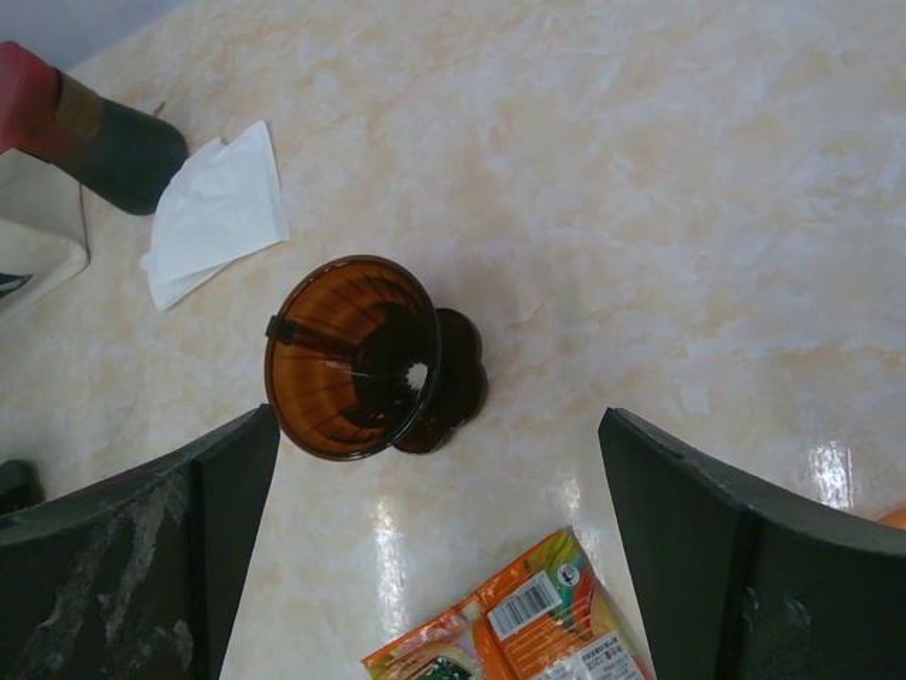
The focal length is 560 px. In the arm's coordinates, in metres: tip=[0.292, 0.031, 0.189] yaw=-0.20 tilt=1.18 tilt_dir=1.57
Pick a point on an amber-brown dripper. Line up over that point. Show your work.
Amber-brown dripper: pixel (373, 369)
Where the gripper would land: (579, 459)
Offset right in the image ≈ -0.124 m
Offset up in the image ≈ 0.058 m
Image right, in the arm's axes = (cos(yaw), sin(yaw)) = (cos(-0.20), sin(-0.20)) = (0.980, -0.199)
Image up, in the arm's axes = (-sin(yaw), cos(yaw)) = (0.199, 0.980)
Move = offset right * image right + offset up * image up = -0.124 * (0.980, -0.199) + 0.058 * (0.199, 0.980) = (-0.110, 0.082) m
Target = tip + move = (0.292, 0.031) + (-0.110, 0.082) = (0.182, 0.113) m
Distance to move = sqrt((-0.110)^2 + 0.082^2) = 0.137 m
Lined up to begin with (within 0.02 m)? 0.137 >= 0.02, so no
